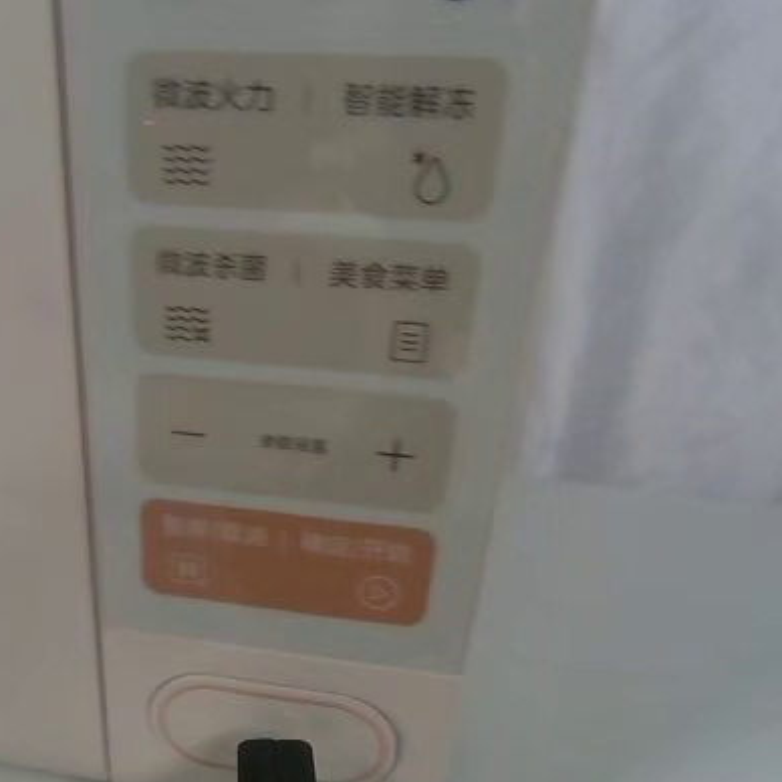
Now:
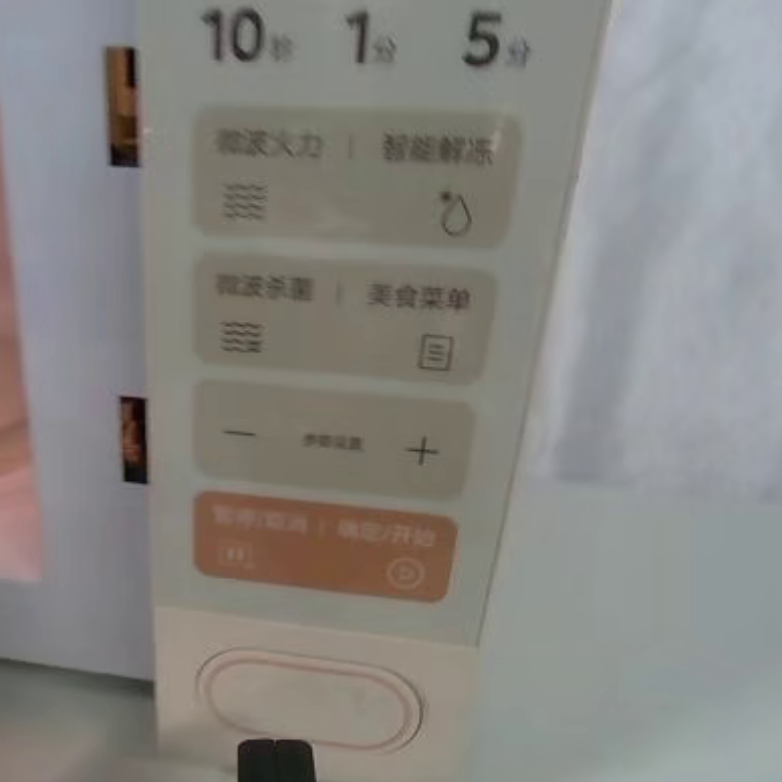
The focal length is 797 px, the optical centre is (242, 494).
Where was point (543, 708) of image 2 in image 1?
[536, 732]
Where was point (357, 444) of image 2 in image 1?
[322, 447]
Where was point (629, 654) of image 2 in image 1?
[631, 672]
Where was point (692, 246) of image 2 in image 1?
[700, 237]
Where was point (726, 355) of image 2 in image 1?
[735, 353]
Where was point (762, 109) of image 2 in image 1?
[777, 91]
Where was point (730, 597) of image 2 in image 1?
[739, 610]
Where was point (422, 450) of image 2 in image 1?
[395, 454]
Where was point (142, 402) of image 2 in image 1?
[81, 397]
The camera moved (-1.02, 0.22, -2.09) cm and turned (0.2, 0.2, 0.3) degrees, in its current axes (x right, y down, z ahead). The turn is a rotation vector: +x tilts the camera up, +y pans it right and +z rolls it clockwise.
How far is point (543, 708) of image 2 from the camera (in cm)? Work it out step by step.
Match in image 1: (536, 732)
Lens distortion: small
With the camera's turn undone = (536, 732) rotated by (-0.2, -0.2, -0.3) degrees = (534, 733)
Shift in y = 733 − 708 = 25 px
Pixels from centre = 733 − 494 = 239 px
Depth = (focal length × move down − pixels from centre × move ahead) ÷ shift = (797 × 0.22 − 239 × (-2.09)) ÷ 25 = (175.34 − (-499.51)) ÷ 25 = 674.85 ÷ 25 = 27.0 cm
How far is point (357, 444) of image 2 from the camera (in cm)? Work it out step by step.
Match in image 1: (322, 447)
Lens distortion: small
With the camera's turn undone = (322, 447) rotated by (-0.2, -0.2, -0.3) degrees = (319, 449)
Shift in x = 319 − 357 = -38 px
Pixels from centre = 319 − 242 = 77 px
Depth = (focal length × move right − pixels from centre × move ahead) ÷ shift = (797 × (-1.02) − 77 × (-2.09)) ÷ (-38) = (-812.94 − (-160.93)) ÷ (-38) = -652.01 ÷ (-38) = 17.2 cm
